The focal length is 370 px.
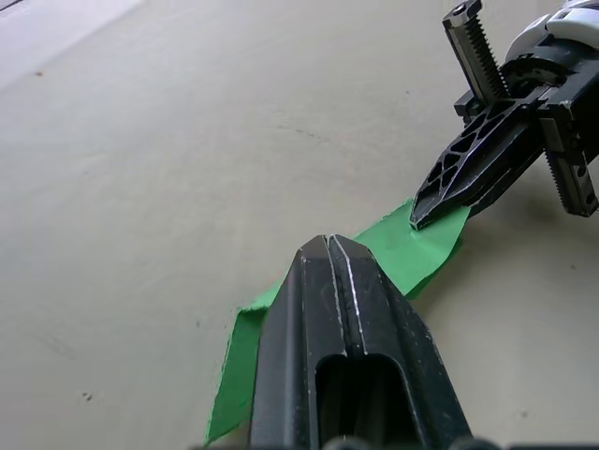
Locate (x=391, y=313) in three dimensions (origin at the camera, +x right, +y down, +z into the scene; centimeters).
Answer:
(1.6, 1.6, 6.4)

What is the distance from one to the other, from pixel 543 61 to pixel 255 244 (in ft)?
0.506

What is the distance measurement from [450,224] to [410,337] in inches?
4.82

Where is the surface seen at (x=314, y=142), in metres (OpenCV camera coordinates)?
(0.008, -0.047, 0.211)

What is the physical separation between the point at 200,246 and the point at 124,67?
0.130 metres

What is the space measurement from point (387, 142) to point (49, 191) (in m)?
0.176

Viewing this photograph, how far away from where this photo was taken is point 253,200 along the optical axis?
0.588ft

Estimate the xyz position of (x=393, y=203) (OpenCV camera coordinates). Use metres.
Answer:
(0.049, -0.010, 0.191)

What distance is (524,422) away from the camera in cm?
14.1

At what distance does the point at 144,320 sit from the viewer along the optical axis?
0.137m

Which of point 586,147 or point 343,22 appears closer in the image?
point 586,147

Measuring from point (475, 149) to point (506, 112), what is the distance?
0.023 metres

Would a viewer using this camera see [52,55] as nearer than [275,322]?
No

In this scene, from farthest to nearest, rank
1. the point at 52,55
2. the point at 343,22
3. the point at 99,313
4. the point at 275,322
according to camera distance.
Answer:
the point at 343,22 > the point at 52,55 > the point at 99,313 > the point at 275,322

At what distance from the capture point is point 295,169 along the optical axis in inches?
7.76

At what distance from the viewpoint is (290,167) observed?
0.197 meters

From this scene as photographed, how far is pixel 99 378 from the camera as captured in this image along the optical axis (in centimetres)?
12.3

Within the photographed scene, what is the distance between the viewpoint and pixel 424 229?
177 mm

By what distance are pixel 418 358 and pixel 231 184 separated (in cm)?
13.9

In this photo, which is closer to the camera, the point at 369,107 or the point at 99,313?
the point at 99,313

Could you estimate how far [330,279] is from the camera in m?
0.070

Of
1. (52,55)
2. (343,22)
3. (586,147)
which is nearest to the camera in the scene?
(586,147)

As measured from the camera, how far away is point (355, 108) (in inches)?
9.06
